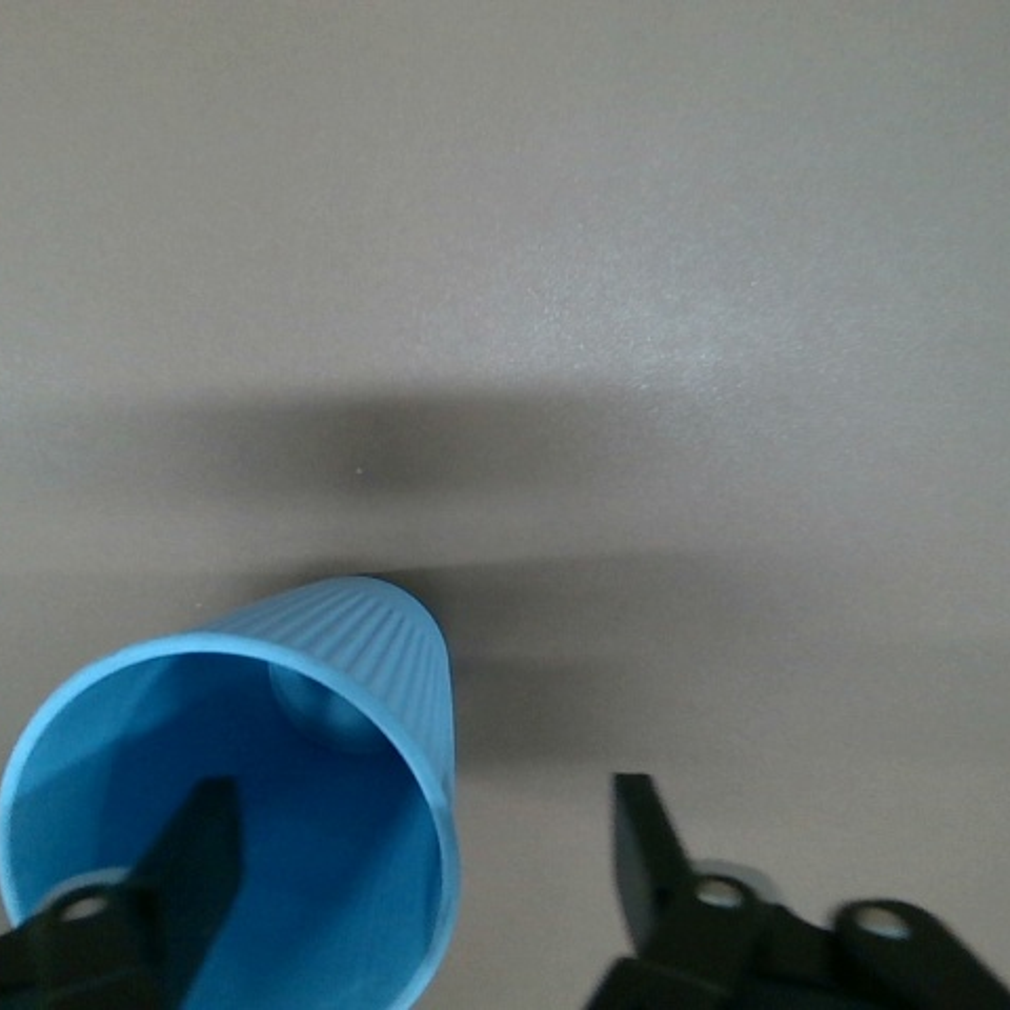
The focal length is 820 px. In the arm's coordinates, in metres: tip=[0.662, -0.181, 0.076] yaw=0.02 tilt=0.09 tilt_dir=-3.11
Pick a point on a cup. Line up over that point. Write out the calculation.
Cup: pixel (253, 769)
Going straight down, the gripper lands at: (462, 680)
Error right in the image: about -0.056 m
Error up in the image: about -0.018 m
Image right, in the arm's axes = (cos(yaw), sin(yaw)) = (cos(0.02), sin(0.02)) = (1.000, 0.020)
Image up, in the arm's axes = (-sin(yaw), cos(yaw)) = (-0.020, 1.000)
Move = error right * image right + error up * image up = -0.056 * (1.000, 0.020) + (-0.018) * (-0.020, 1.000) = (-0.056, -0.019) m
Goal = tip + move = (0.662, -0.181) + (-0.056, -0.019) = (0.606, -0.200) m
Distance to move = sqrt((-0.056)^2 + (-0.019)^2) = 0.059 m
Already lined up (within 0.02 m)? 0.059 >= 0.02, so no
